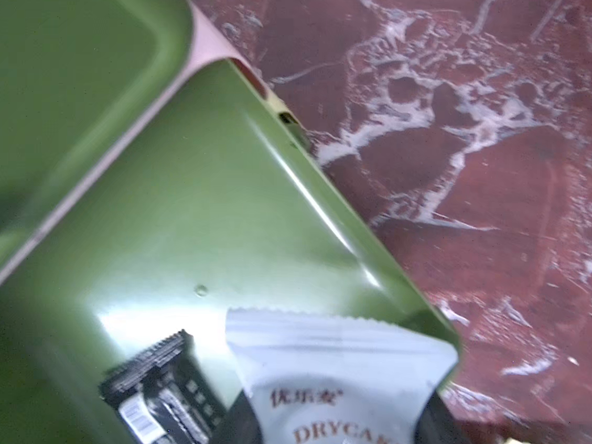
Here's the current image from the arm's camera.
Q1. Need the farther of the surface at (77, 31) and the surface at (523, 76) from the camera.
(A) the surface at (523, 76)
(B) the surface at (77, 31)
A1. A

Q2. How far back from the lens is the white cookie packet at (342, 357)?
(A) 25 mm
(B) 46 mm
(C) 84 mm
(D) 13 mm
A2. C

Q3. how far away is the white cookie packet at (342, 357) from the surface at (40, 337)
(A) 144 mm
(B) 211 mm
(C) 98 mm
A3. B

Q4. If I'm looking through this camera, how far away is the surface at (122, 89)?
(A) 66 mm
(B) 115 mm
(C) 201 mm
A4. B

Q5. Check if the surface at (419, 369) is closer to camera than the surface at (40, 337).
(A) No
(B) Yes
A5. B

